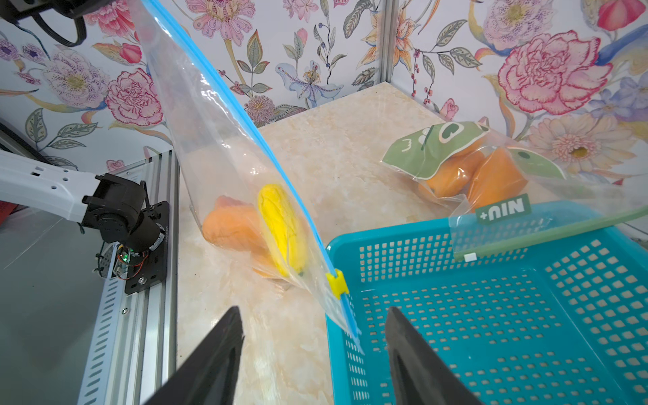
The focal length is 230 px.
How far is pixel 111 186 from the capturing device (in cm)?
38.7

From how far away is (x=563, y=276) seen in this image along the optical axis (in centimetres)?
30.7

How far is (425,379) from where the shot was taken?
6.3 cm

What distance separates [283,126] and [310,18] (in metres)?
0.277

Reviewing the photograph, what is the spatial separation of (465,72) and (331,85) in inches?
15.22

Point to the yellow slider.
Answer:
(337, 281)

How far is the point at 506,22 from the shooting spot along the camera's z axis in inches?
16.76

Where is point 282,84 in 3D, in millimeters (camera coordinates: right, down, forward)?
(-106, -317, 705)

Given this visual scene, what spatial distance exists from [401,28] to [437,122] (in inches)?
11.68

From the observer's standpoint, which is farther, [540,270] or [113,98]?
[113,98]

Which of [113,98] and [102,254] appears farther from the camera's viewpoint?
[113,98]

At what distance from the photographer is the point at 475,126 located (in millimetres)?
373

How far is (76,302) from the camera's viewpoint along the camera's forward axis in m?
0.424

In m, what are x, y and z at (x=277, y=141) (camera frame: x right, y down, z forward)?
(-0.110, -0.139, 0.646)

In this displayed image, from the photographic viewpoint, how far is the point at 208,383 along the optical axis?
6.9 cm

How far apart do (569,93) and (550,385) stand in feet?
1.353

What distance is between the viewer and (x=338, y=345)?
0.232 m
